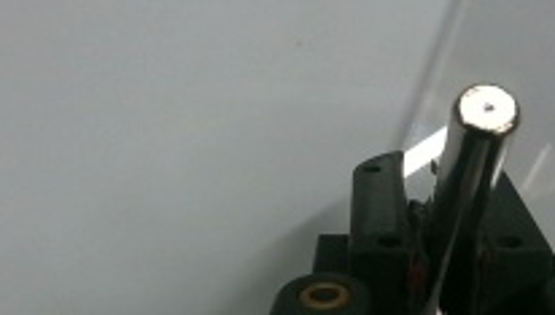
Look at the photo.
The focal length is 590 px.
### What distance is the spot at (381,39) from the camera at? Reply in plain English.
6.0 in.

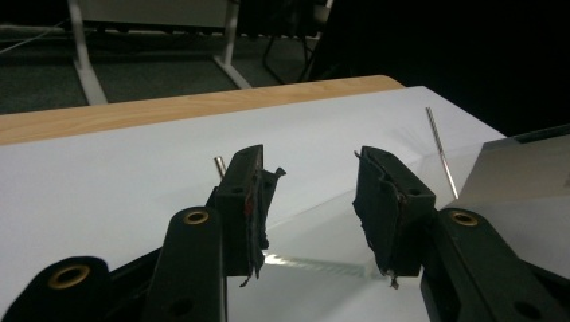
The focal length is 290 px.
### What distance is the spot at (410,157) from the camera at? Reply in plain English.
15.1 in.

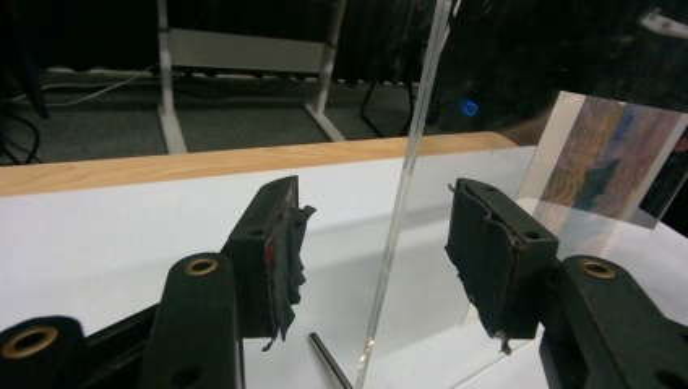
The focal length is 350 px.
### What distance is the peg near (328,360) from the camera at? Reply in plain English.
8.8 in.

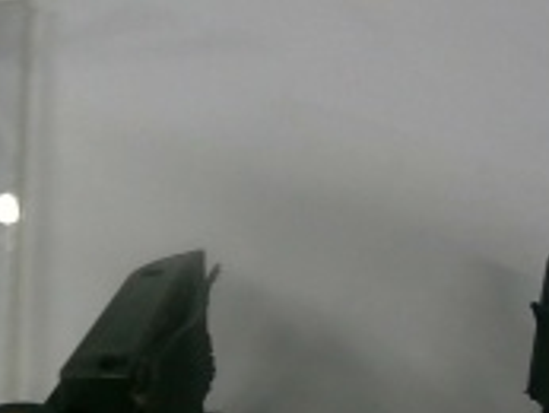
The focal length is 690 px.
### What distance is the spot at (166,93) from the camera at? Reply in plain English.
7.1 in.

